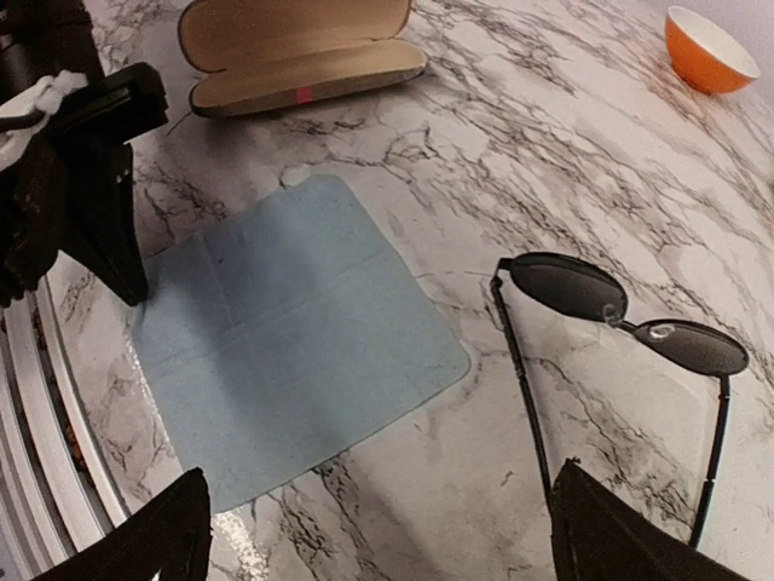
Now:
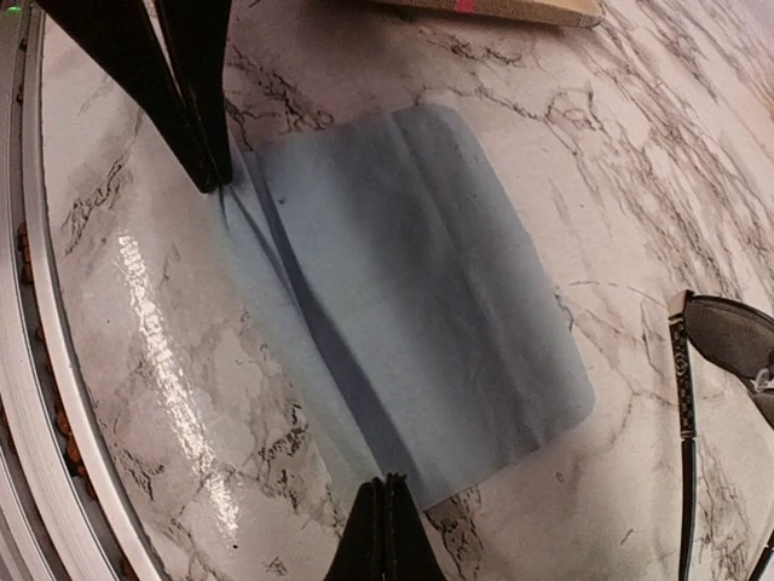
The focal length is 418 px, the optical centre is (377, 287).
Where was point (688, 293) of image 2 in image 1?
[504, 259]
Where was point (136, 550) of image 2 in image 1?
[116, 510]
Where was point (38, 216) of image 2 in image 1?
[46, 302]
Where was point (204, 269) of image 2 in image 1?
[150, 316]
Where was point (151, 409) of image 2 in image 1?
[123, 409]
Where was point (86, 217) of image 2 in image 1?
[76, 296]
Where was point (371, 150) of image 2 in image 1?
[249, 220]
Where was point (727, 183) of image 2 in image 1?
[583, 162]
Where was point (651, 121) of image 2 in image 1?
[490, 134]
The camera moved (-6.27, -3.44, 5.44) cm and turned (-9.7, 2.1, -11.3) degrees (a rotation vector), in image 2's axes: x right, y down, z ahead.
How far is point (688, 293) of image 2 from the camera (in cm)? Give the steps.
In image 1: (504, 259)
Lens distortion: too large to triangulate
Depth by eye: about 12.8 cm
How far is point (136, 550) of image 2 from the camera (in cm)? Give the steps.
In image 1: (116, 510)
Lens distortion: too large to triangulate
Depth by eye: about 10.3 cm
